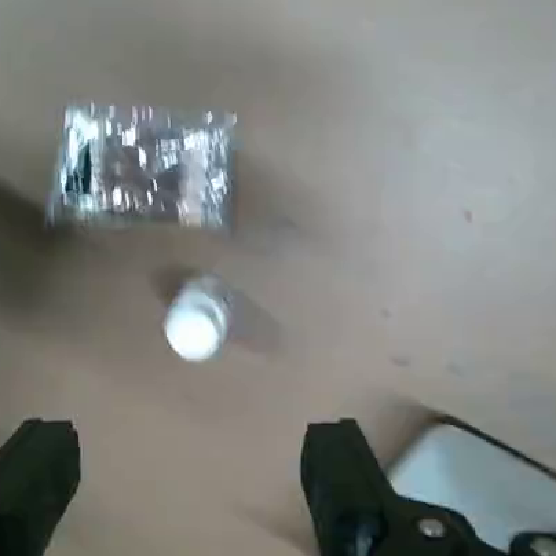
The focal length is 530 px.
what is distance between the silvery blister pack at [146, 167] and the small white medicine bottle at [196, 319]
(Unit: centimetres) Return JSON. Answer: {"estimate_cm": 10.7}
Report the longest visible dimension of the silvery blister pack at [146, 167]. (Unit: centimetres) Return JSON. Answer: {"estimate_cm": 11.7}
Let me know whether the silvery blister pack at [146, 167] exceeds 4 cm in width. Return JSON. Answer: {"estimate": true}
